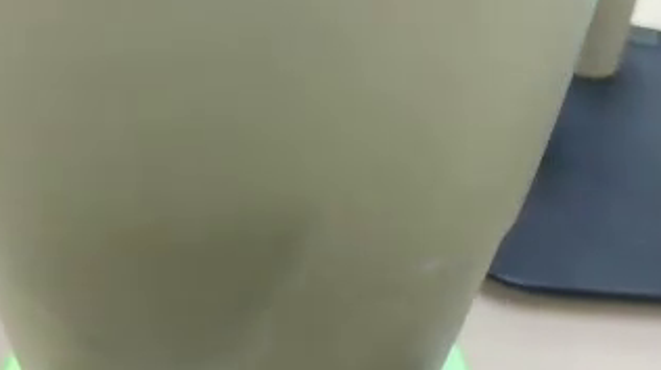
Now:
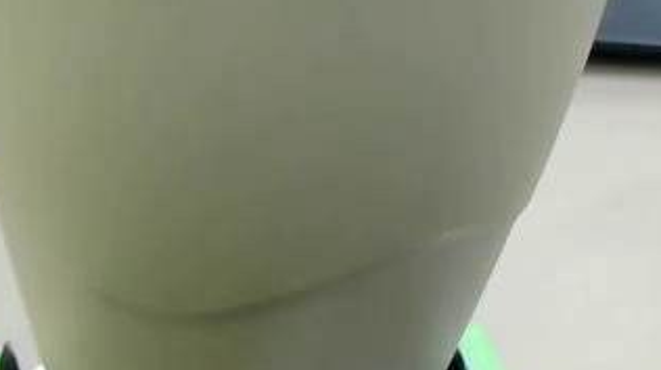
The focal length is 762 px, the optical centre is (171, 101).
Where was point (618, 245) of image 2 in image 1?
out of view
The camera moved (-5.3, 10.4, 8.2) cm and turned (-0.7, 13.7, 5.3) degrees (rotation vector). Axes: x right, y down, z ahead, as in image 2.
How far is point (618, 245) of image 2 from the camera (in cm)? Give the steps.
Same point in image 1: out of view, so can't triangulate
Depth by eye ≈ 22.7 cm
